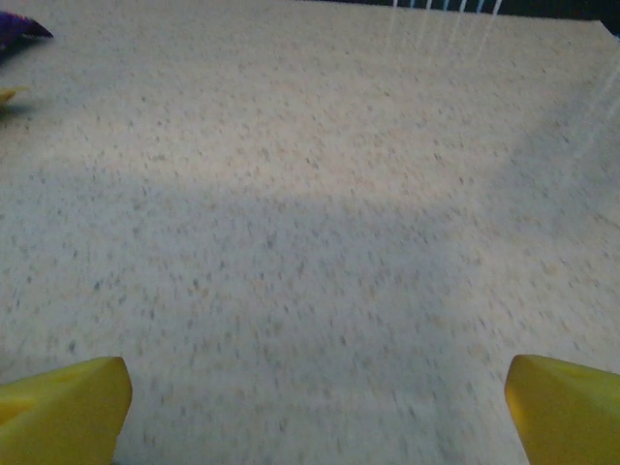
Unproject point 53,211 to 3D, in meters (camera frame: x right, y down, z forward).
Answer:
(-0.147, -0.014, 0.214)

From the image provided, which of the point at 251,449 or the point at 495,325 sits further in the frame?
the point at 495,325

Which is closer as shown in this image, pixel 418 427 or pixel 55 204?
pixel 418 427

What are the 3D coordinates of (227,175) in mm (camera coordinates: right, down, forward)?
(-53, -38, 237)

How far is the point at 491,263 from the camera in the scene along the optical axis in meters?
0.20

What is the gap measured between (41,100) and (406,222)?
0.925 feet

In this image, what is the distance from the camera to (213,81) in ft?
1.01

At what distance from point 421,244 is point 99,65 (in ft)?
0.99

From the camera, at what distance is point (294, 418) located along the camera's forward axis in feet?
0.49

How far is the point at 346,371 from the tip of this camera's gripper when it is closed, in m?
0.07

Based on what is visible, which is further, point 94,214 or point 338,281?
point 94,214

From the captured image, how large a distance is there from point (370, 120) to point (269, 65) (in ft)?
0.36

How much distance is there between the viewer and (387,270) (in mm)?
197

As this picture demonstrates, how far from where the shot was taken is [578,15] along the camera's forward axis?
40.9 cm

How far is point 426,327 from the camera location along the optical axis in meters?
0.18

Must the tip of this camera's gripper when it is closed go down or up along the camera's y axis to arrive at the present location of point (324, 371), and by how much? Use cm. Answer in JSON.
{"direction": "down", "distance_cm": 2.3}

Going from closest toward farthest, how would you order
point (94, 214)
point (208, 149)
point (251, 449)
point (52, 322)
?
1. point (251, 449)
2. point (52, 322)
3. point (94, 214)
4. point (208, 149)

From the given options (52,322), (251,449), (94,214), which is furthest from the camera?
(94,214)

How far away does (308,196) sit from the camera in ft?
0.75

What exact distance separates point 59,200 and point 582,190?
322 mm

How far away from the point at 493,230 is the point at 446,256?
1.47 inches

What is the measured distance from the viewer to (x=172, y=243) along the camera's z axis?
0.665 ft

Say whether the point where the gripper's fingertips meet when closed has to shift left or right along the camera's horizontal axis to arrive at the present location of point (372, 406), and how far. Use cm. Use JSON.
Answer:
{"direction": "right", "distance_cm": 2.4}

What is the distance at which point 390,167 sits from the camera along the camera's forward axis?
24.8cm

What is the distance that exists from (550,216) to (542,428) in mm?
181

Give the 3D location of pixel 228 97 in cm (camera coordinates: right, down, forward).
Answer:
(-6.5, -10.8, 29.3)

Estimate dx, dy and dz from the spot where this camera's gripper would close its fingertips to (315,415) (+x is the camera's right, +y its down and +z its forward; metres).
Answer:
(0.000, 0.037, 0.059)
